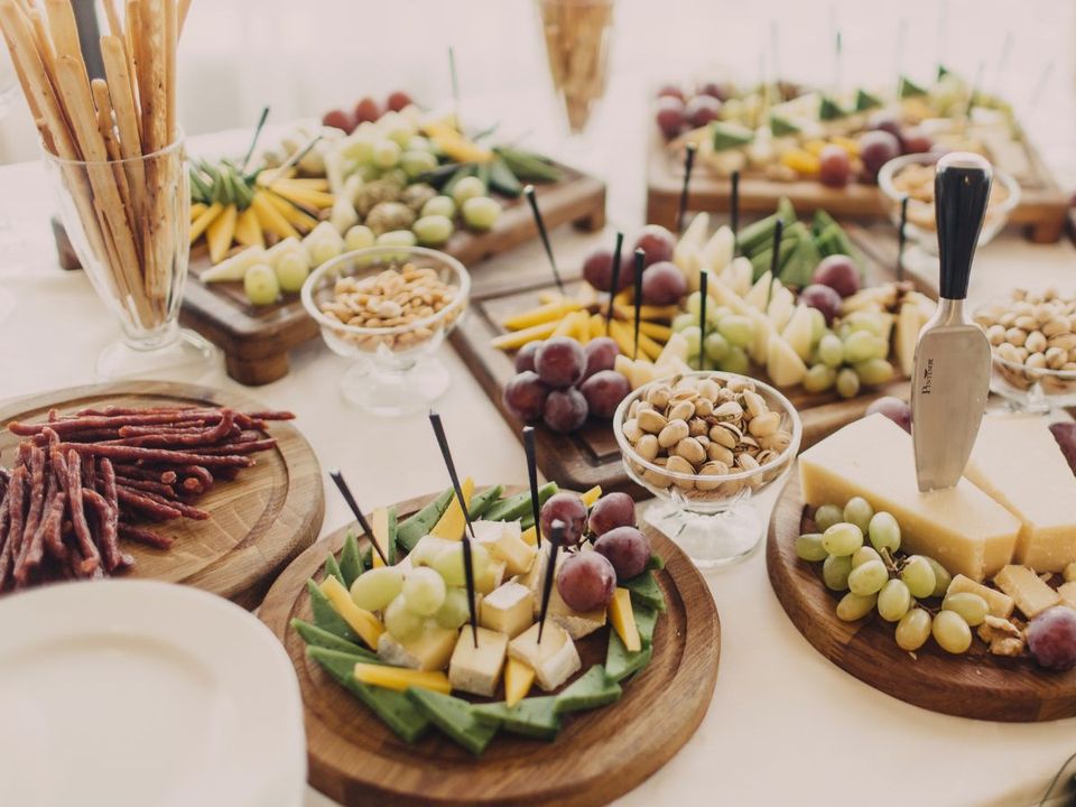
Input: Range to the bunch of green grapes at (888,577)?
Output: Approximately 96.2 cm.
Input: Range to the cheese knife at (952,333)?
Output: Approximately 95.8 cm.
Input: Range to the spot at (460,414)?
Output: Approximately 118.5 cm.
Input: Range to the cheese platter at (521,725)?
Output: Approximately 84.9 cm.
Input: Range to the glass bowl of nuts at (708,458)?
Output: Approximately 97.1 cm.
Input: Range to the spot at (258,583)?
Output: Approximately 96.3 cm.
